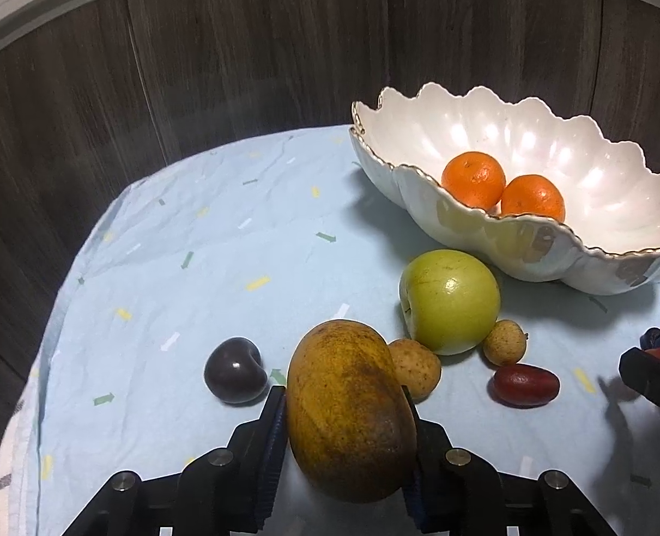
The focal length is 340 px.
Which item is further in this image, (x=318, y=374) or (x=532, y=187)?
(x=532, y=187)

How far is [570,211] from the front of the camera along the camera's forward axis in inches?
9.17

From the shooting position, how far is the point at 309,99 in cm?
51.6

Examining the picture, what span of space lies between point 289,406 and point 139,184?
361mm

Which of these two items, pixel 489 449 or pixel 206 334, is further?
pixel 206 334

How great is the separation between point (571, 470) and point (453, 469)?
90 mm

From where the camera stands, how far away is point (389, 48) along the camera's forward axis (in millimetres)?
546

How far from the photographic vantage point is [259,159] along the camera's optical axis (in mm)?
346

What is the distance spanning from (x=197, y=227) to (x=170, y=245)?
0.028 meters

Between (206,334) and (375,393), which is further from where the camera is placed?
(206,334)

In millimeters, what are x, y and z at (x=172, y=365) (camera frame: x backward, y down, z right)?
(-158, 49, -84)

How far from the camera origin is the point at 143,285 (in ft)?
0.677

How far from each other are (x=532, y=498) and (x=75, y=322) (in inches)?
10.37

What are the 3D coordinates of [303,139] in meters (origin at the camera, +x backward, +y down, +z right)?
(-0.382, -0.156, -0.032)

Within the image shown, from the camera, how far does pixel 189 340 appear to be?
17.0 cm

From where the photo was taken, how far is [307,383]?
91mm

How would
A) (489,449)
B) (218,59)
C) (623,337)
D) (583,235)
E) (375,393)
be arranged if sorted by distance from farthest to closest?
(218,59) > (583,235) > (623,337) > (489,449) > (375,393)

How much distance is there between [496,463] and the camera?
10.8 cm

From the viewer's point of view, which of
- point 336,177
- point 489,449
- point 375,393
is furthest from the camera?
point 336,177

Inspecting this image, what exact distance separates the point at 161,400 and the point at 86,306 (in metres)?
0.112

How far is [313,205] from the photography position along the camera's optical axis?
0.262 m

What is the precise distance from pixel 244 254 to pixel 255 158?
0.170 meters

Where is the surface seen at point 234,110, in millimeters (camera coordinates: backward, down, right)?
(-445, -238, -141)
